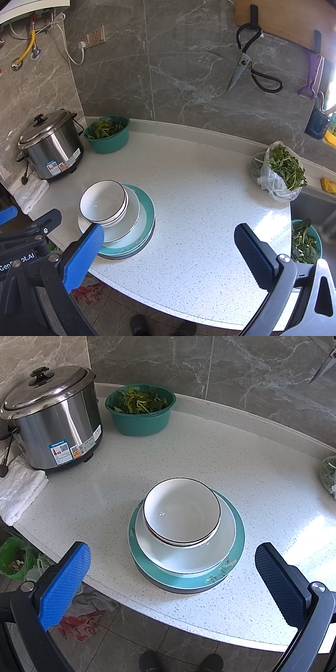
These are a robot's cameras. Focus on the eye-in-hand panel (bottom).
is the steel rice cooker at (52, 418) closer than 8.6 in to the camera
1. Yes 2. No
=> 2.
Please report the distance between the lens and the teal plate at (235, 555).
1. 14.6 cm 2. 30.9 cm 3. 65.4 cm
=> 2.
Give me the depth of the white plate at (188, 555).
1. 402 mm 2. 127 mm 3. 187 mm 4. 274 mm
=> 4.
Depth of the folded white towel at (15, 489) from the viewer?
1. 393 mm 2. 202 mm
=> 1.
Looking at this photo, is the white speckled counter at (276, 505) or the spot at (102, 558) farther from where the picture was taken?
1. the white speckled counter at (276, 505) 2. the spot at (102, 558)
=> 1.
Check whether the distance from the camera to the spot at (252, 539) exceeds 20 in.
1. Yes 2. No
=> 2.
